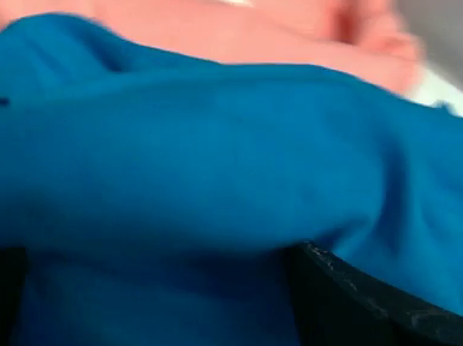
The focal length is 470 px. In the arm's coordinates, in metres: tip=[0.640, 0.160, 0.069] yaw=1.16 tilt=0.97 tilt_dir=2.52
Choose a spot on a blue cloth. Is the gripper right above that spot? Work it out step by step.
Blue cloth: pixel (153, 174)
Going straight down, the gripper lands at: (153, 247)
Error right in the picture: about -0.006 m
Error up in the picture: about 0.021 m
Picture right, in the arm's axes = (cos(yaw), sin(yaw)) = (cos(1.16), sin(1.16)) = (0.399, 0.917)
Picture up, in the arm's axes = (-sin(yaw), cos(yaw)) = (-0.917, 0.399)
Move = error right * picture right + error up * picture up = -0.006 * (0.399, 0.917) + 0.021 * (-0.917, 0.399) = (-0.022, 0.003) m
Target = tip + move = (0.640, 0.160) + (-0.022, 0.003) = (0.618, 0.163) m
Distance to move = sqrt((-0.022)^2 + 0.003^2) = 0.022 m
Lined up (within 0.02 m)? 0.022 >= 0.02, so no
